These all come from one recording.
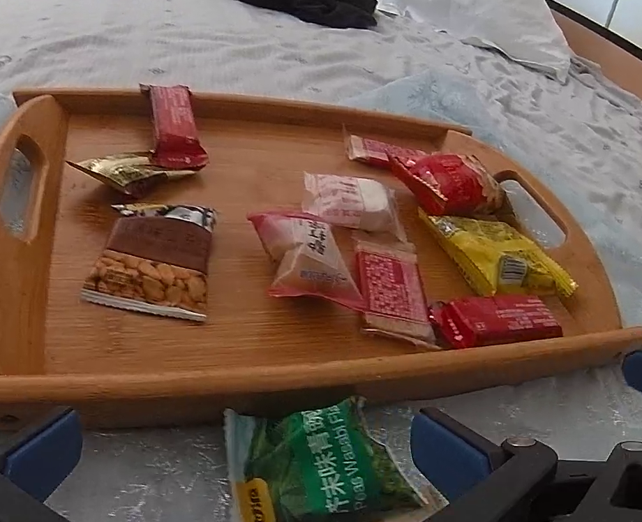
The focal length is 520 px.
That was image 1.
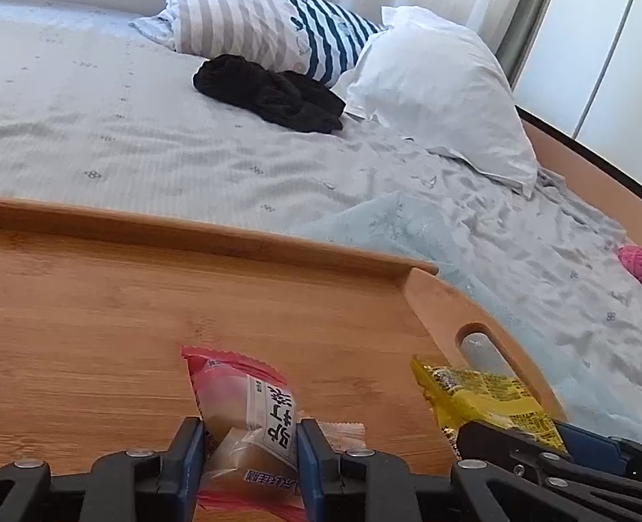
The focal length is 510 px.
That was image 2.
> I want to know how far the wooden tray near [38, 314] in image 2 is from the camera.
around 9 inches
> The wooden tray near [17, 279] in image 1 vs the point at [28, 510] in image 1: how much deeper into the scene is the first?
around 5 inches
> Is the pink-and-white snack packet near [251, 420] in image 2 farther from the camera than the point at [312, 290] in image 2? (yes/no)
no
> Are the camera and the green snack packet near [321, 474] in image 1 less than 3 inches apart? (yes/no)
no
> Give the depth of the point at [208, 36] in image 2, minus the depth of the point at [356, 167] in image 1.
24 inches
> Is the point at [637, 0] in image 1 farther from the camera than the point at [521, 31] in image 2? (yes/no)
no
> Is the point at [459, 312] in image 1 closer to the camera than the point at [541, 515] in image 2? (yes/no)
no
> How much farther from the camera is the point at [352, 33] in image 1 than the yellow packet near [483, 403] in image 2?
20 inches
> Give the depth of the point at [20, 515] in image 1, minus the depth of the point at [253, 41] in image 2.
-38 inches
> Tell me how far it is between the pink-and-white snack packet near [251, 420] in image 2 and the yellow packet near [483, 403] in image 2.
around 5 inches
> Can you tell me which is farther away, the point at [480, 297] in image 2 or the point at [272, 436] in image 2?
the point at [480, 297] in image 2
